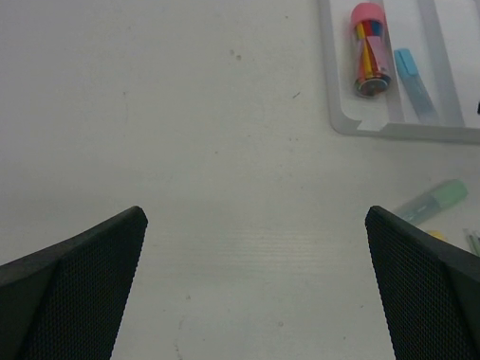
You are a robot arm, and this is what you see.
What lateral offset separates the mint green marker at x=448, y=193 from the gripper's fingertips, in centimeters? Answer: Right: 21.4 cm.
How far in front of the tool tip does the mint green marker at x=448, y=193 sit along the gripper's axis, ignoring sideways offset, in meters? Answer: Approximately 0.182 m.
